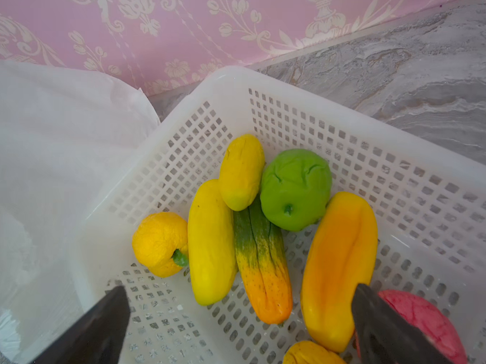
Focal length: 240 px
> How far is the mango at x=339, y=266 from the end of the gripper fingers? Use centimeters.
Measured at the fingertips, my distance to the mango at x=339, y=266 is 14.7 cm.
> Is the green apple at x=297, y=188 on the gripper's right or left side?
Aligning the TCP with the green apple at x=297, y=188 requires a shift to the right.
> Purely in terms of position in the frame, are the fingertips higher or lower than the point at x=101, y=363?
In the frame, the fingertips appear higher than the point at x=101, y=363.
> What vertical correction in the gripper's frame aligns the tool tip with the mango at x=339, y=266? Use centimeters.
In the gripper frame, the vertical correction needed to align with the mango at x=339, y=266 is 8.2 cm down.
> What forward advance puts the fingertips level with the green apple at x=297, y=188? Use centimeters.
Looking down the gripper's axis, the fingertips are behind the green apple at x=297, y=188 by 12.0 cm.
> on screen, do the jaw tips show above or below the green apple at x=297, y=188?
The jaw tips appear below the green apple at x=297, y=188 in the image.
